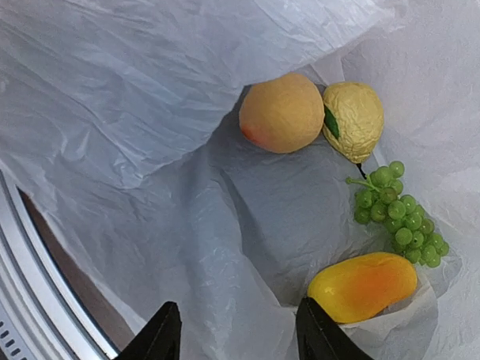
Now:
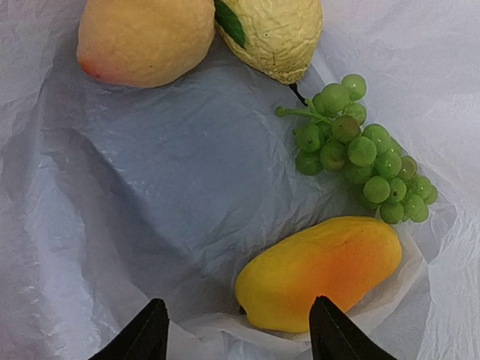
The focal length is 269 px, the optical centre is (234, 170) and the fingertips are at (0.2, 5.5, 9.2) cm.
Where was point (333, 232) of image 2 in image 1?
[371, 259]
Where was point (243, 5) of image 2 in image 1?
[341, 113]
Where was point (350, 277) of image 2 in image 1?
[380, 288]
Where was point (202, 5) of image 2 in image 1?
[321, 113]
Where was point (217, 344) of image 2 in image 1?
[289, 318]
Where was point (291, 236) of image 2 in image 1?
[345, 261]
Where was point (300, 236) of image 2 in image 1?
[351, 261]
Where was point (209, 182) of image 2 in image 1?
[300, 218]
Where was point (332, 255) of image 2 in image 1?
[369, 274]
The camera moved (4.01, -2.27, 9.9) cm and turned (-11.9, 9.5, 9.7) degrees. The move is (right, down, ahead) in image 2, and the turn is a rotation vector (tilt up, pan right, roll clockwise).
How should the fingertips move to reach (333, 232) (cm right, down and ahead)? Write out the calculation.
Match in image 1: (371, 259)
Lens distortion: too large to triangulate
Estimated depth ≈ 15.0 cm
Right of the camera ≈ 5.9 cm
Down from the camera ≈ 3.7 cm
Offset = (right, down, depth) - fingertips = (5.9, 3.7, 15.0) - (0.2, 5.5, 9.2) = (5.7, -1.8, 5.8) cm
Between the fingers? no
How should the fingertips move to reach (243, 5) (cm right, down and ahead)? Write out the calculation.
Match in image 1: (341, 113)
Lens distortion: too large to triangulate
Estimated depth ≈ 13.4 cm
Right of the camera ≈ 0.5 cm
Down from the camera ≈ -9.4 cm
Offset = (right, down, depth) - fingertips = (0.5, -9.4, 13.4) - (0.2, 5.5, 9.2) = (0.3, -14.9, 4.2) cm
Between the fingers? no
